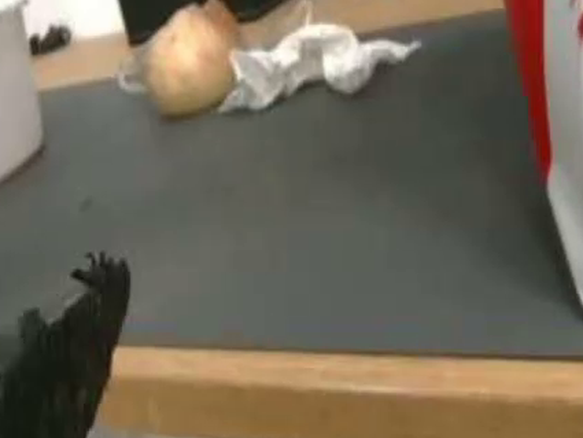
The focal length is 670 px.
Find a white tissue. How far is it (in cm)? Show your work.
Location: (323, 51)
Endpoints: (235, 75), (419, 43)
Span in the image = √((419 − 235)² + (75 − 43)²) = 187 px
Real span ≈ 14.7 cm
Distance from the camera = focal length × real span ÷ span in the image = 670 × 14.7 ÷ 187 = 52.7 cm
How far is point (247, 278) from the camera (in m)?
0.305
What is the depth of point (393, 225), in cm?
30.9
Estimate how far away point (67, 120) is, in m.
0.629
